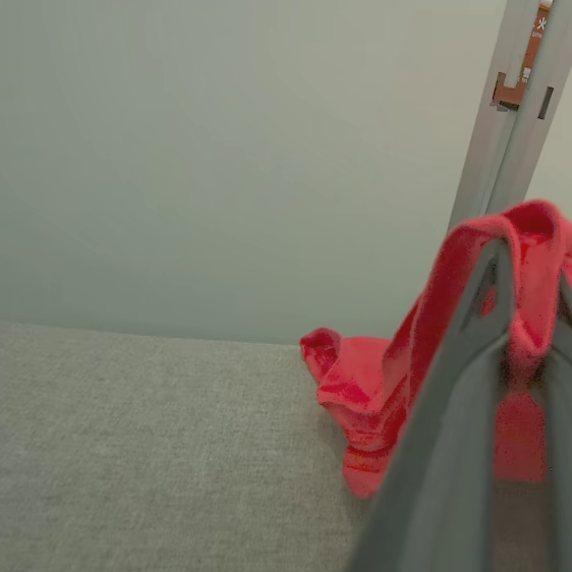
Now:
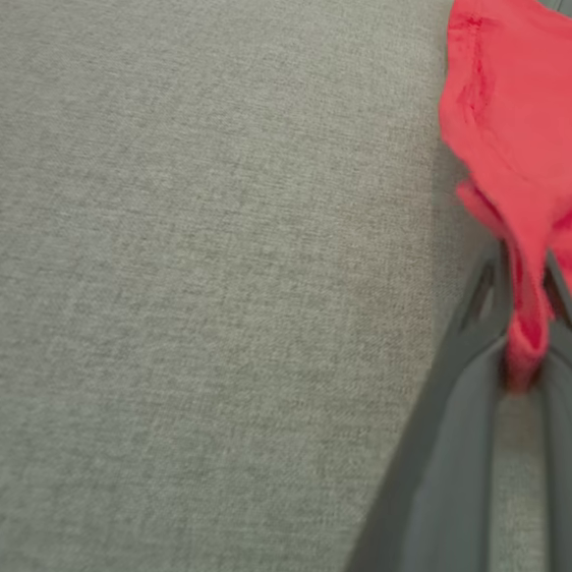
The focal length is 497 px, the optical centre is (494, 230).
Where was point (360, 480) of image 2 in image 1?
out of view
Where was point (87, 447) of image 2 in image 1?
out of view
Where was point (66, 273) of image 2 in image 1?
out of view
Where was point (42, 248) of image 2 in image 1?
out of view
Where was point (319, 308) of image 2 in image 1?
out of view
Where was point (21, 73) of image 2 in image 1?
out of view
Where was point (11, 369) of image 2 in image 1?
out of view
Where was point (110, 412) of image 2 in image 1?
out of view
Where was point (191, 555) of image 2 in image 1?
out of view
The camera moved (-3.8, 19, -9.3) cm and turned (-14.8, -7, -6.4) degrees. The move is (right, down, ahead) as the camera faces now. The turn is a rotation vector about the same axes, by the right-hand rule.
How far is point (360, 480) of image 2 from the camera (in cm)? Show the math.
Same point in image 1: out of view, so can't triangulate
Depth ≈ 12.6 cm
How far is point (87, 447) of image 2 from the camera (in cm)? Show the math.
Same point in image 1: out of view, so can't triangulate
Depth ≈ 11.2 cm
